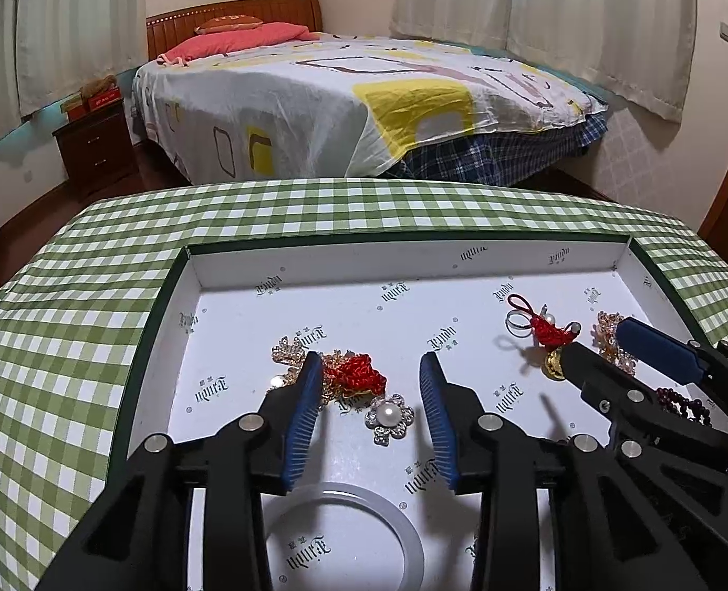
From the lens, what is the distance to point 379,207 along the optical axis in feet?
0.970

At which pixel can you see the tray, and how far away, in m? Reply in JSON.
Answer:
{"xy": [173, 305], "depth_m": 0.154}

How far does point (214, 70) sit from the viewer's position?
1.719ft

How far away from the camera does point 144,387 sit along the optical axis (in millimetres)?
118

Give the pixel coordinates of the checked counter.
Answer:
[57,321]

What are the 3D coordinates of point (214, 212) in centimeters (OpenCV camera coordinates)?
(-14.8, -8.1, 28.9)

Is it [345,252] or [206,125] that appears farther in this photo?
[206,125]

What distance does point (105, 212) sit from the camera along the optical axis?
0.298 metres

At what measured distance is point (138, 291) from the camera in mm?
199

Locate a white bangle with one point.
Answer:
(341,541)

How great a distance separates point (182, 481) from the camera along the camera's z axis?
6.5 cm

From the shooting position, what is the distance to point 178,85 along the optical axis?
2.372 ft

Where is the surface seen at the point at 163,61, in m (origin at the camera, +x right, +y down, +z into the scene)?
(-1.166, -1.316, 1.213)

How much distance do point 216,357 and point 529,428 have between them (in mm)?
165

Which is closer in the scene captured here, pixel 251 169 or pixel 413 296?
pixel 413 296

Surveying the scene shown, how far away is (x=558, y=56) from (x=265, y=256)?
162.2cm

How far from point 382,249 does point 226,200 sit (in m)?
0.206

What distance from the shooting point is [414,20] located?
4.471 feet

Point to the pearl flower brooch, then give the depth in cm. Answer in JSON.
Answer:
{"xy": [388, 418], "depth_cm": 14.1}

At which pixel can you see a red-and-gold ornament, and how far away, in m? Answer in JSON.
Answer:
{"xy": [354, 371], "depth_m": 0.142}

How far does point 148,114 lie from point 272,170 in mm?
1321

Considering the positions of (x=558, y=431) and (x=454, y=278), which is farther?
(x=454, y=278)
